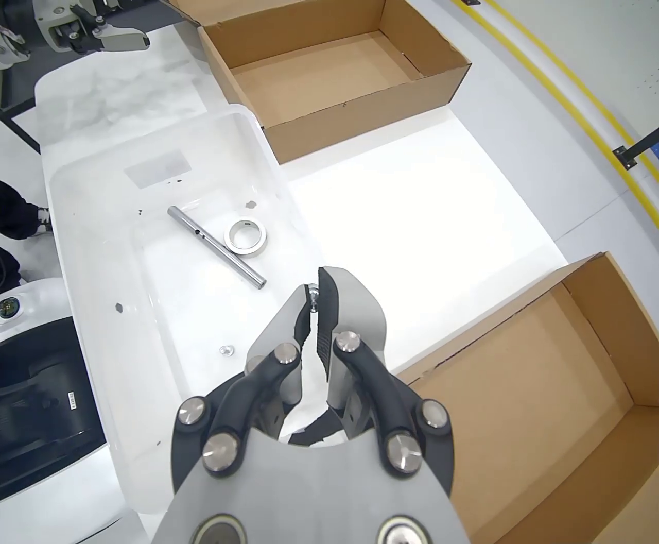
[request] the spot at (500, 91) further from lens than the metal rod at (217, 246)
Return a boolean.
[reply] True
[request] which of the spot at (60, 329) and the tiny metal stud at (225, 351) does the camera see from farther away
Reply in plain English.
[reply] The spot at (60, 329) is deeper.
[request] For this image, is the spot at (504, 158) less than 50 centimeters away from the camera? Return a boolean.
[reply] False
[request] In the actual world, the metal rod at (217, 246) is how far from the tiny metal stud at (225, 351)? Reply in plain English.
[reply] I'd say 11.9 centimeters.
[request] what's the gap in depth from the spot at (252, 154) to the spot at (572, 154)
Reply in plain English.
[reply] Approximately 70.1 centimeters.
[request] camera to the spot at (75, 259) distance pls
Reply in plain English.
[reply] Estimated at 19.7 centimeters.
[request] how far away is the spot at (209, 257) from the camera in this shot
Reply in plain English.
[reply] 29.8 centimeters, roughly.
[request] Quick check: how far is the spot at (252, 154) from the spot at (504, 158)? Reply in plain English.
[reply] Just about 109.5 centimeters.
